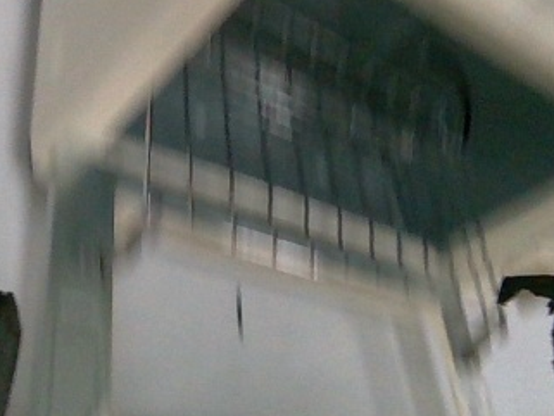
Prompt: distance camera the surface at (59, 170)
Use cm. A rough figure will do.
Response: about 31 cm

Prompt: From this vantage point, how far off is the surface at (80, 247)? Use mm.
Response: about 296 mm

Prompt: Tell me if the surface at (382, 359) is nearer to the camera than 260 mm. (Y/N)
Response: N

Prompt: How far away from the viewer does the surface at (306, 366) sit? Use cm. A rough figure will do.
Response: about 40 cm

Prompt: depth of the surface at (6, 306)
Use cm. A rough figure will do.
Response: about 9 cm

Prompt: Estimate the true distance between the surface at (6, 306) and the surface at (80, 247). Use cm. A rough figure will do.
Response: about 21 cm

